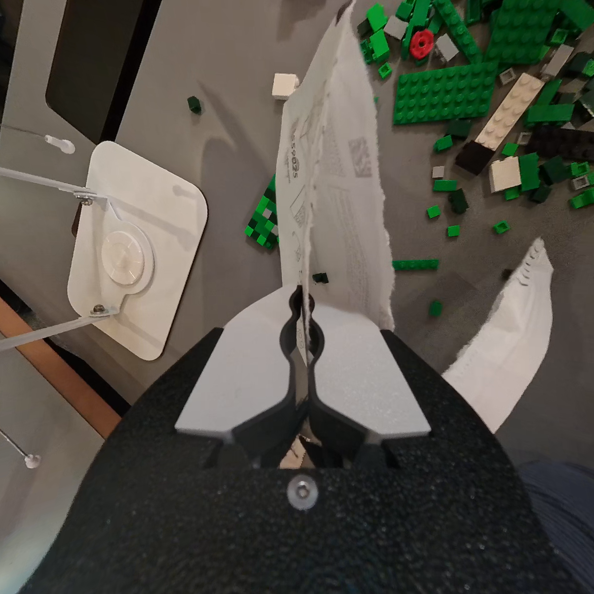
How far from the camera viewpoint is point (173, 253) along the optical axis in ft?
1.000

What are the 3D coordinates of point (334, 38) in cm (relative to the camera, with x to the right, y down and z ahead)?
(1.2, -8.3, 8.9)

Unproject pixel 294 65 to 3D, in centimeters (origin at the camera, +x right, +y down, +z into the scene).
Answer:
(-0.2, -19.8, 23.7)

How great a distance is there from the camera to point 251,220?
26.5 cm

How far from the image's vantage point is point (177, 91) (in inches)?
10.84

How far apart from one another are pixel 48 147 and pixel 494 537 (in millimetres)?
507

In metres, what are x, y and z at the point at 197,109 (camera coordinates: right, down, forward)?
(-0.096, -0.181, 0.268)

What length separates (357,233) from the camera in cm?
9.8

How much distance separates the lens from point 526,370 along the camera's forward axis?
0.126 metres

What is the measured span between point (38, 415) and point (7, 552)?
1.207 ft

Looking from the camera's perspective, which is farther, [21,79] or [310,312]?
[21,79]

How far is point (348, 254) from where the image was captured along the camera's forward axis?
10.5cm

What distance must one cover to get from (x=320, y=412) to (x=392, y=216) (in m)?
0.204

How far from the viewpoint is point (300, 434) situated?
0.958 feet

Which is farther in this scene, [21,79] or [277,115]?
[21,79]

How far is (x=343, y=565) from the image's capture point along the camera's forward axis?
0.130ft

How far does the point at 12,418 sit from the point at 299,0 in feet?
2.011

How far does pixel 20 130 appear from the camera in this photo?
0.352 m

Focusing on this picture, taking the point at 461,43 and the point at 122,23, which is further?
the point at 122,23

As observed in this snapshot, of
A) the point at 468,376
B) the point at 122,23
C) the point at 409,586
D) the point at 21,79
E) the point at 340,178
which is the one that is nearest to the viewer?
the point at 409,586

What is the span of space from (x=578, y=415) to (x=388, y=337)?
0.239 m

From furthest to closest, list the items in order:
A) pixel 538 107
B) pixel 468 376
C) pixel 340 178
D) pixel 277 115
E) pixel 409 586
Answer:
pixel 277 115 > pixel 538 107 > pixel 468 376 > pixel 340 178 > pixel 409 586

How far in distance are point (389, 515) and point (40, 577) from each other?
0.189 ft
